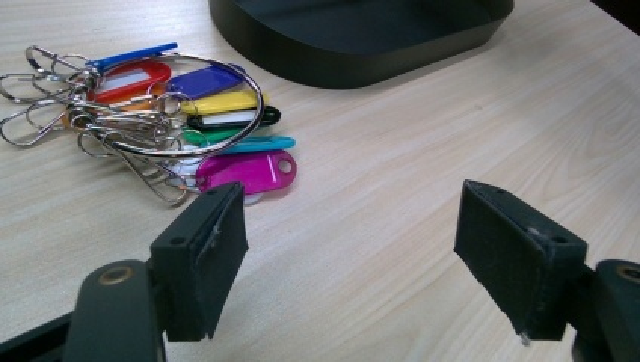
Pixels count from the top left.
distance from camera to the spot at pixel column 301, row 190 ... 16.8 centimetres
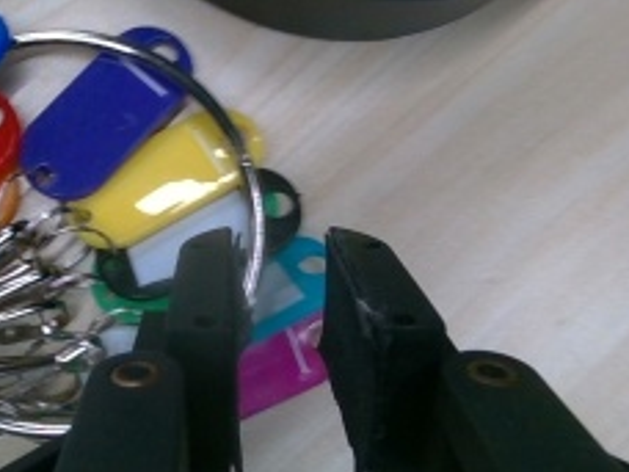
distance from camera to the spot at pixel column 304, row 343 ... 13.9 centimetres
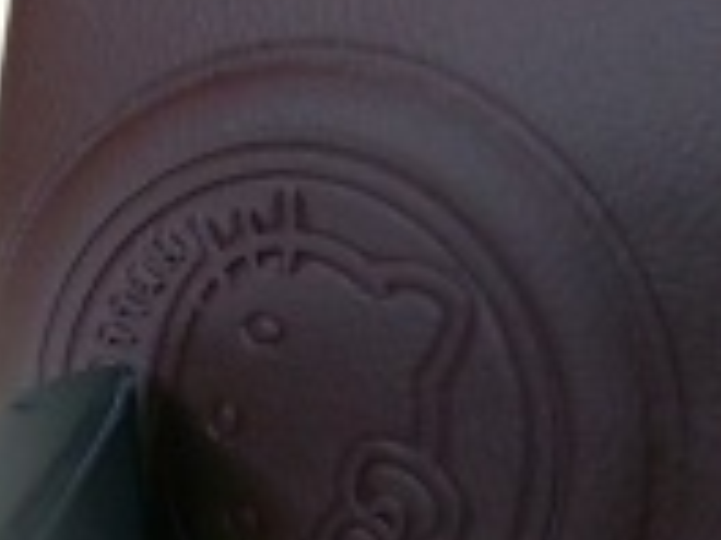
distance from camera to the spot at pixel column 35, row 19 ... 11.0 centimetres
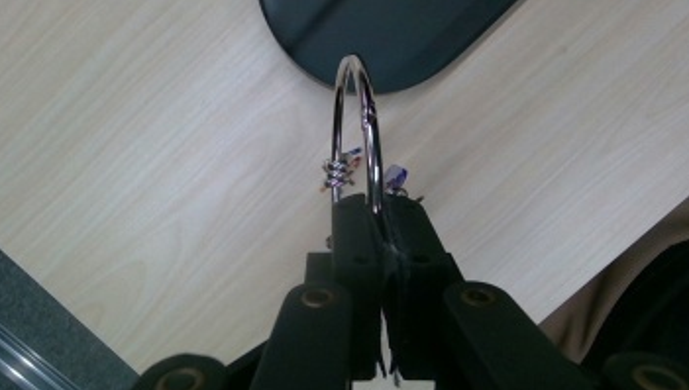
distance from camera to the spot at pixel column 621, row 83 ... 31.6 centimetres
